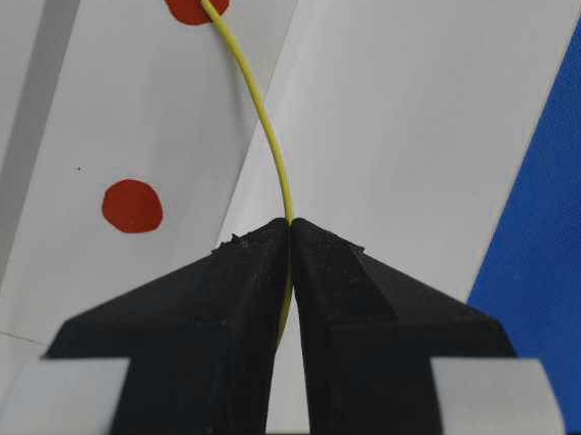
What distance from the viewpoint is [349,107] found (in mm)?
202

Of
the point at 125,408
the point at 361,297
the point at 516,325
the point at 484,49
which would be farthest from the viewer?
the point at 516,325

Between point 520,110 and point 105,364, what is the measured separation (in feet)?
0.576

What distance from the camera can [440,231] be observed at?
217 mm

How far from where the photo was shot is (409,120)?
205 mm

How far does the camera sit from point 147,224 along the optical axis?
0.604 feet

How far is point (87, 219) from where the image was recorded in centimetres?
18.2

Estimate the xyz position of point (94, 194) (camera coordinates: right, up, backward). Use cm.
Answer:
(-5.4, 0.6, -18.0)

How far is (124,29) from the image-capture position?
0.169 m

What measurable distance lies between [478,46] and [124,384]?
169 millimetres

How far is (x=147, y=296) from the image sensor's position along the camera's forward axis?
90 mm

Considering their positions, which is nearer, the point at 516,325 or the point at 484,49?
the point at 484,49

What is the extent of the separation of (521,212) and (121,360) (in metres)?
0.182

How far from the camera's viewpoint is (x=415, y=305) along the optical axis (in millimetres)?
87

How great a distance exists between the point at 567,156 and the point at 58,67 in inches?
6.44

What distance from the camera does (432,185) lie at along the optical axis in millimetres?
212

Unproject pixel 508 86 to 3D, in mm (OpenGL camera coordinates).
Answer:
(69, 42, -207)

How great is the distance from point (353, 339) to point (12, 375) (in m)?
0.169

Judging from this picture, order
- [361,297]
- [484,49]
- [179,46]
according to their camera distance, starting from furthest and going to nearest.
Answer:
1. [484,49]
2. [179,46]
3. [361,297]

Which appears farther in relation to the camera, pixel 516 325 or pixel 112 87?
pixel 516 325

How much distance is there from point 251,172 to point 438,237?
0.066m

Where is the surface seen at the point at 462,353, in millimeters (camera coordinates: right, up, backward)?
(19, -15, -72)

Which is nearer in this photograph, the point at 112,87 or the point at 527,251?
the point at 112,87
